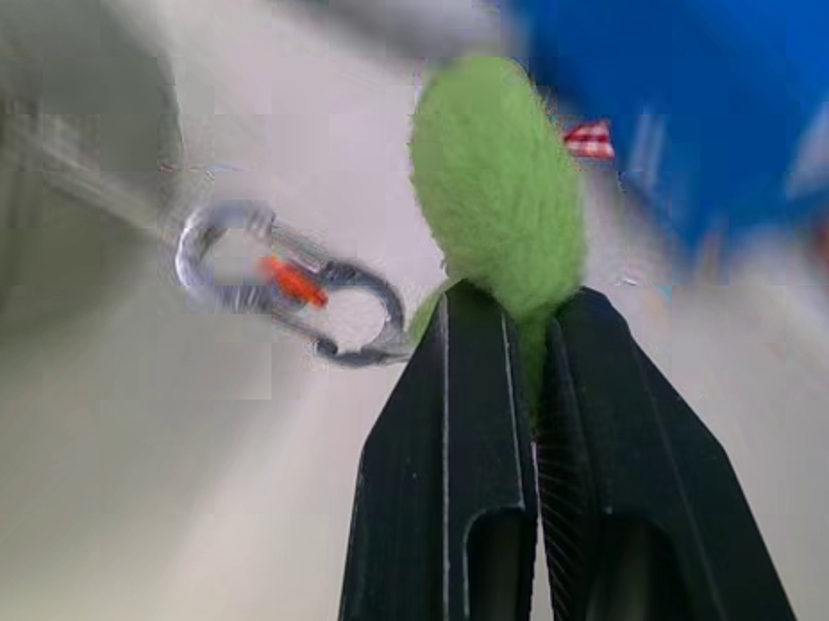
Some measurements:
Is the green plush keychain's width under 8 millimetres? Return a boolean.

false

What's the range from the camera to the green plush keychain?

83 millimetres

